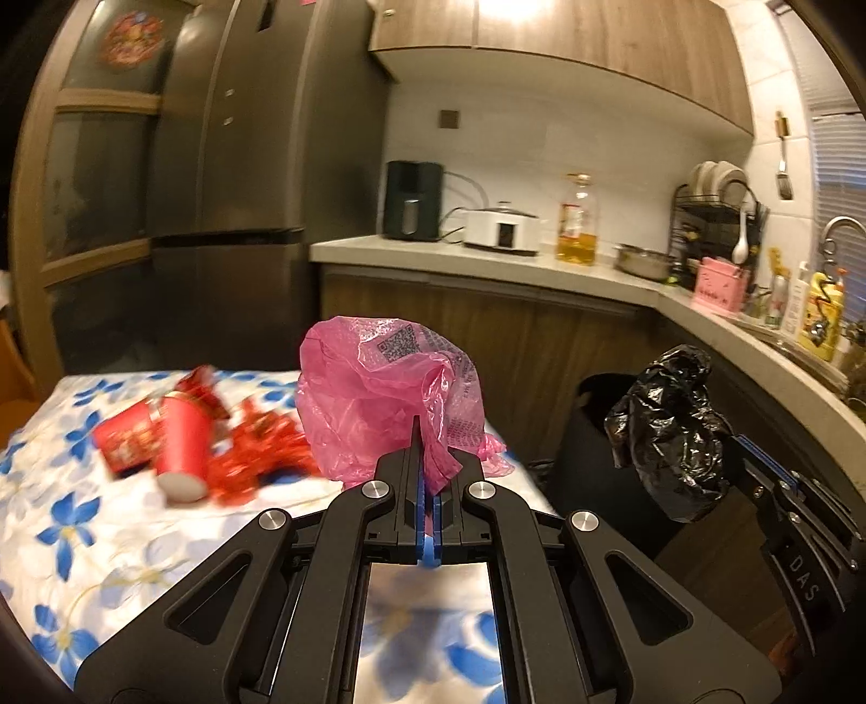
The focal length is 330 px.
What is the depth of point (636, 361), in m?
0.815
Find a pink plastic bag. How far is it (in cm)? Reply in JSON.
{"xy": [371, 375], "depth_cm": 11.2}
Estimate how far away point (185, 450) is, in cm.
21.7
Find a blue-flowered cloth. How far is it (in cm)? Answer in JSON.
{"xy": [431, 617], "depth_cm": 17.0}
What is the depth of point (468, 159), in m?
1.215
